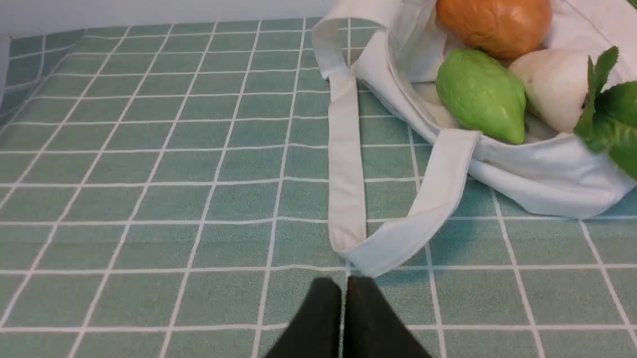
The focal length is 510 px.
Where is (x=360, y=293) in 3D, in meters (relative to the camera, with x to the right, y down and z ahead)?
(0.009, 0.024, 0.104)

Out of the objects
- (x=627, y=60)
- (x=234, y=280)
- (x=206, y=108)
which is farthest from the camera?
(x=206, y=108)

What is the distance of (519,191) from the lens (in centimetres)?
30.0

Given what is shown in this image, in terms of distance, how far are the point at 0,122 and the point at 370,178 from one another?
0.306 m

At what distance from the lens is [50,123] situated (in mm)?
417

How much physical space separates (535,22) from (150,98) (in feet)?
1.008

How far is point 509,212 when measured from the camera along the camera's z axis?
315 millimetres

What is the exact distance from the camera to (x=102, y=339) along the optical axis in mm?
266

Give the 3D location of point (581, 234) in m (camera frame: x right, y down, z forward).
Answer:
(0.156, 0.033, 0.299)

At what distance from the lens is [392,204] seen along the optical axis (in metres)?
0.326

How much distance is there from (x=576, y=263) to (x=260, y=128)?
23.7 cm

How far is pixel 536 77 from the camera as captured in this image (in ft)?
1.055

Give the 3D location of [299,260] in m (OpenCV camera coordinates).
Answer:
(-0.011, 0.048, 0.297)

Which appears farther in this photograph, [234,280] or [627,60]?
[627,60]

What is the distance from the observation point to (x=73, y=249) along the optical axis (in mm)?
313

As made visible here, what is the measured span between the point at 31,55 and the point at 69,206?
0.802ft

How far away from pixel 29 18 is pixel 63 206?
0.297 metres

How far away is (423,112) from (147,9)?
0.345 metres

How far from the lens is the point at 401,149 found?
1.206 ft

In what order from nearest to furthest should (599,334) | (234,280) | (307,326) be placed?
1. (307,326)
2. (599,334)
3. (234,280)

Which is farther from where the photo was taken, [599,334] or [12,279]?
[12,279]

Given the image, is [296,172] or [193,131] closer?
[296,172]

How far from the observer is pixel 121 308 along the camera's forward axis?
0.279m
